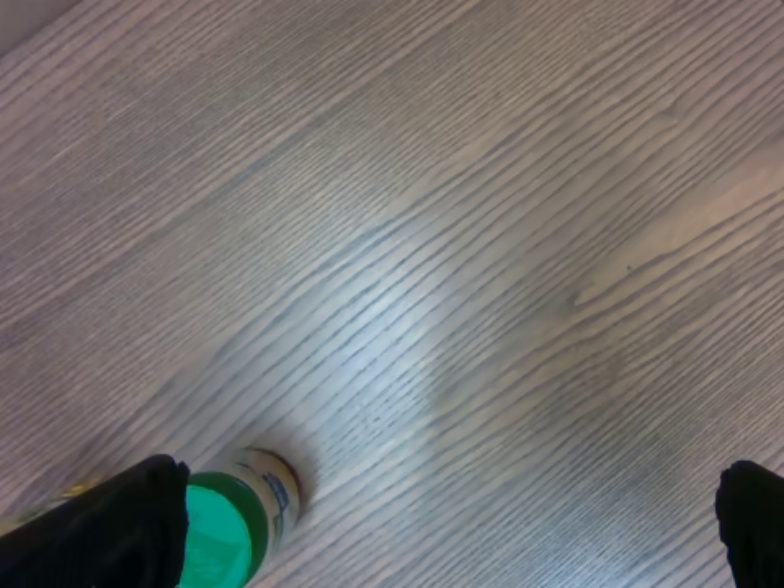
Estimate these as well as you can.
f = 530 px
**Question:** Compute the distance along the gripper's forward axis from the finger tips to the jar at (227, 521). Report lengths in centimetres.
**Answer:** 11.9

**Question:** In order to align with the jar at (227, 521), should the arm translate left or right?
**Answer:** left

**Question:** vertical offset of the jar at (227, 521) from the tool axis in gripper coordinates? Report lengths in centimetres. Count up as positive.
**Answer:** -14.3

